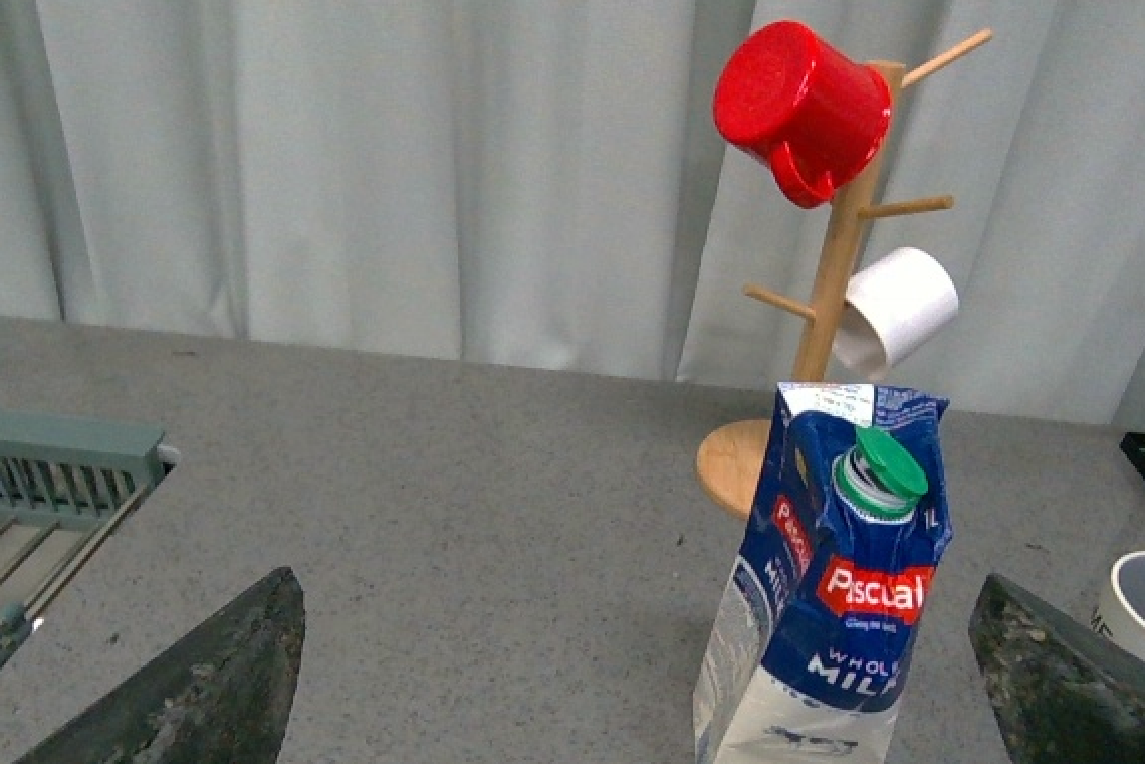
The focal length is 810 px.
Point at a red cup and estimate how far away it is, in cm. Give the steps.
Position in the image: (802, 107)
Opposite edges: (740, 46), (865, 166)
Size in pixels = √((865 − 740)² + (166 − 46)²) = 173 px
True size ≈ 9.2 cm
Depth = focal length × true size ÷ size in pixels = 810 × 9.2 ÷ 173 = 43.1 cm
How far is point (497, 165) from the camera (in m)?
0.642
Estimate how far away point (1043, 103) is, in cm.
57.3
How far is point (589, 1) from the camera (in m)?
0.565
